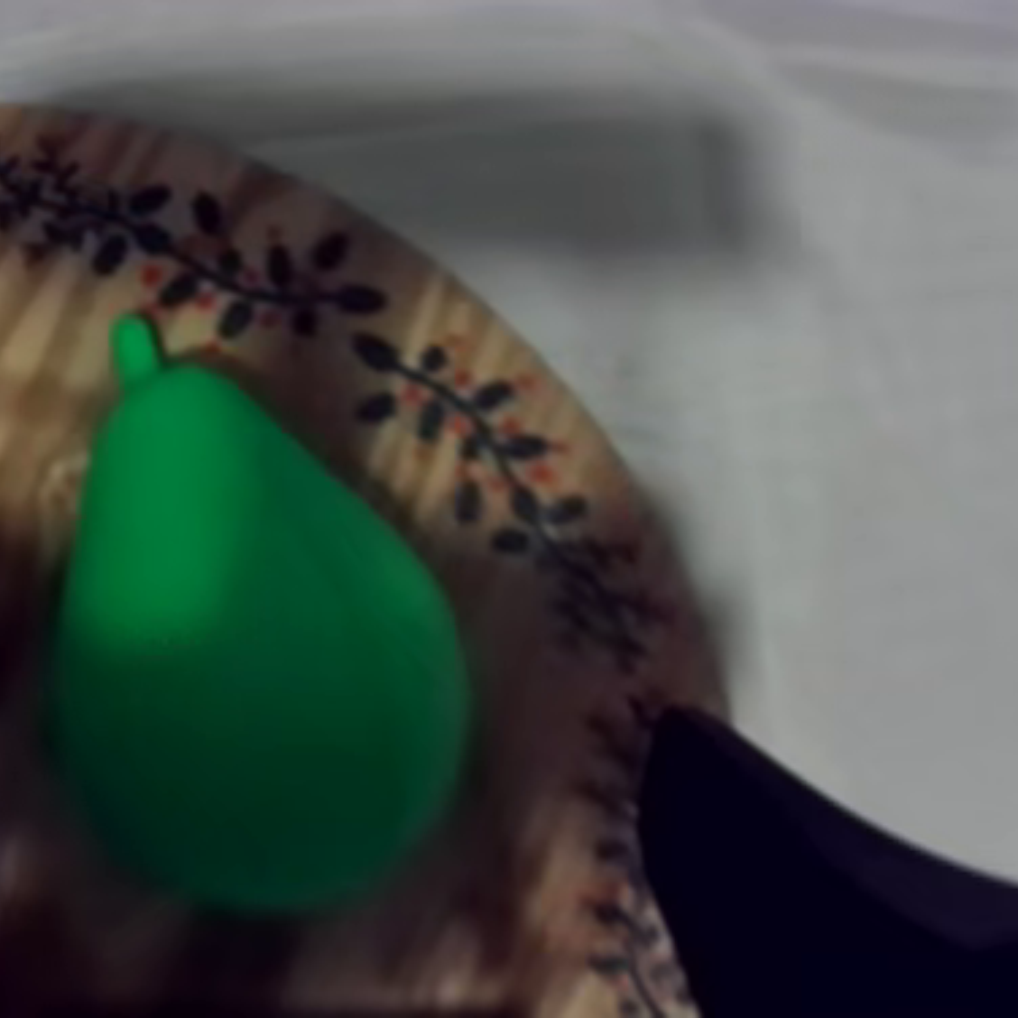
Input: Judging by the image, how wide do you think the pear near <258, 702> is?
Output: I'd say 5.6 cm.
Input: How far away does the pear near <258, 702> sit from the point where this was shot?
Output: 12.9 cm.
